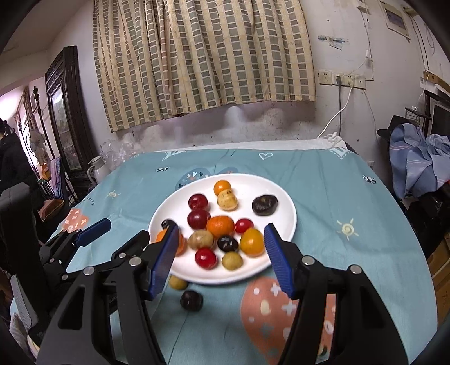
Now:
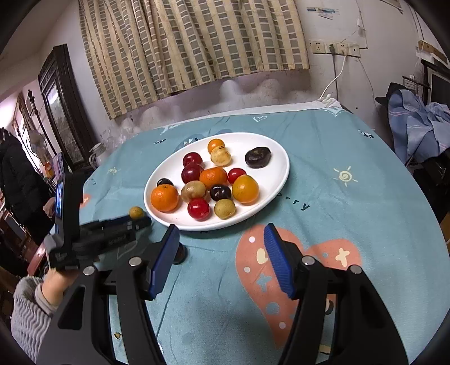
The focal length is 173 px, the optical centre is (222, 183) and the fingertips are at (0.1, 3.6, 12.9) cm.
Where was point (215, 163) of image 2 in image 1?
[221, 207]
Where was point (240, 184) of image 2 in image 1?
[248, 239]
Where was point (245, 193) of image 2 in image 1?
[253, 248]
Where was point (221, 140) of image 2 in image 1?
[227, 181]
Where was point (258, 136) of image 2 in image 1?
[265, 181]
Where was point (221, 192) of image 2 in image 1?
[229, 245]
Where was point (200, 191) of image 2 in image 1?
[208, 242]
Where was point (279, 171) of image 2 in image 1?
[286, 224]
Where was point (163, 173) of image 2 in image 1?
[168, 212]
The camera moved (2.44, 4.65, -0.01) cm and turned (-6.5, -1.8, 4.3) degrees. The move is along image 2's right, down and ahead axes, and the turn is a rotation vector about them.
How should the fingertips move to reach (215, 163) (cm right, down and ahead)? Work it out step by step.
Match in image 1: (221, 207)
Lens distortion: small
Without the rotation = (221, 207) rotated by (6.5, 1.8, -4.3) degrees = (227, 187)
Shift in y = 187 - 163 = 24 px
Pixels from centre = 187 - 183 = 4 px
Depth = (focal length · move down - pixels from centre · move ahead) / shift = (173 · 4.65 - 4 · (-0.01)) / 24 = (804.45 - (-0.04)) / 24 = 804.49 / 24 = 33.5 cm
Right of the camera = (x - centre x) · depth / focal length = (215 - 222) · 33.5 / 173 = -1.4 cm
Down from the camera = (y - centre y) · depth / focal length = (163 - 183) · 33.5 / 173 = -3.9 cm
Offset = (right, down, depth) - fingertips = (-1.4, -3.9, 33.5) - (0.1, 3.6, 12.9) = (-1.5, -7.5, 20.6) cm
Would the fingertips close on that exact spot? no
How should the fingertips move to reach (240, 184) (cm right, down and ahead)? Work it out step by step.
Match in image 1: (248, 239)
Lens distortion: too large to triangulate
Estimated depth ≈ 23.2 cm
Right of the camera = (x - centre x) · depth / focal length = (240 - 222) · 23.2 / 173 = 2.4 cm
Down from the camera = (y - centre y) · depth / focal length = (184 - 183) · 23.2 / 173 = 0.1 cm
Offset = (right, down, depth) - fingertips = (2.4, 0.1, 23.2) - (0.1, 3.6, 12.9) = (2.3, -3.5, 10.3) cm
Would the fingertips close on that exact spot? no
